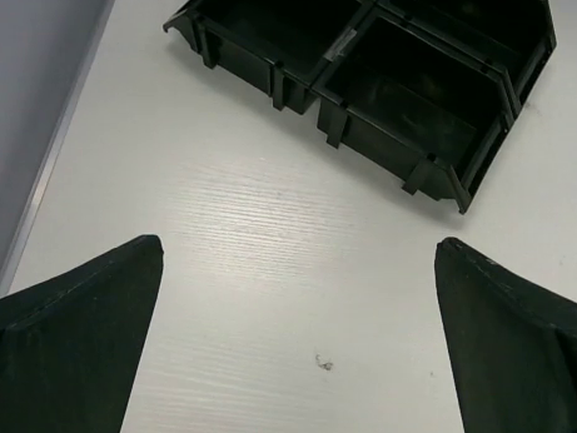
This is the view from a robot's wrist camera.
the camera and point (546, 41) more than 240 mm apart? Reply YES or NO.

YES

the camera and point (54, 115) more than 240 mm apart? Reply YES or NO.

YES

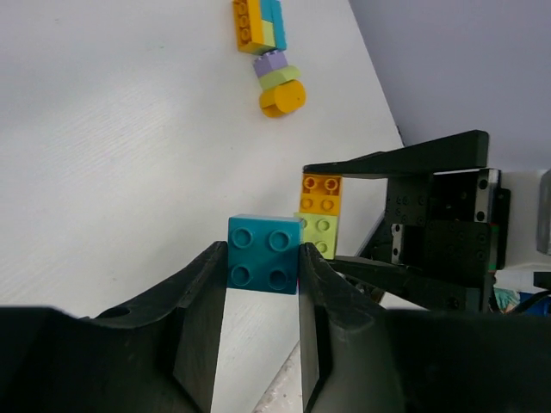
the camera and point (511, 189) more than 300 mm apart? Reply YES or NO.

NO

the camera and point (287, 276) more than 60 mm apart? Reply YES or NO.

YES

